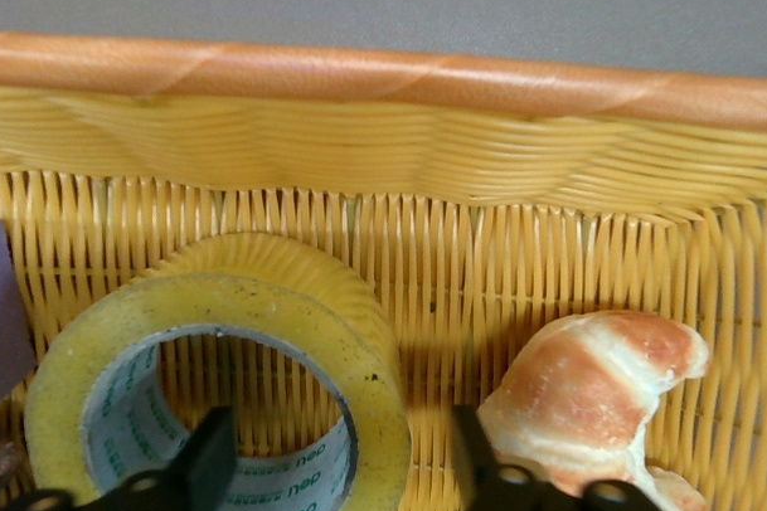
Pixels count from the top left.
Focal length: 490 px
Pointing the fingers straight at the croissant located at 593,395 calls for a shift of 3 inches right and 1 inch up.
